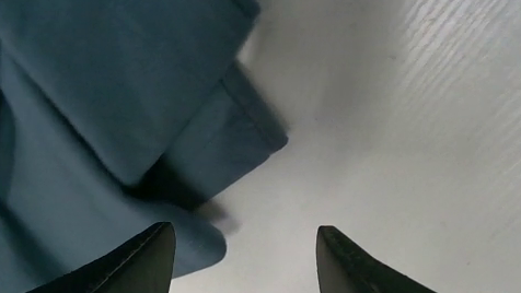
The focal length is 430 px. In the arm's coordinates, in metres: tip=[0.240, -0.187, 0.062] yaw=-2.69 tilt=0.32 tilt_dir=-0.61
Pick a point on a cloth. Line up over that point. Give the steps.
Cloth: at (85, 106)
Where the gripper would land: (264, 167)
Offset right in the picture ~ -0.057 m
Offset up in the picture ~ 0.038 m
Picture right, in the arm's axes = (cos(yaw), sin(yaw)) = (cos(-2.69), sin(-2.69)) = (-0.900, -0.436)
Picture up, in the arm's axes = (-sin(yaw), cos(yaw)) = (0.436, -0.900)
Move = offset right * picture right + offset up * picture up = -0.057 * (-0.900, -0.436) + 0.038 * (0.436, -0.900) = (0.068, -0.009) m
Target = tip + move = (0.240, -0.187) + (0.068, -0.009) = (0.308, -0.196) m
Length of the move = sqrt(0.068**2 + (-0.009)**2) = 0.069 m
Lined up to begin with (within 0.02 m)? 0.069 >= 0.02, so no
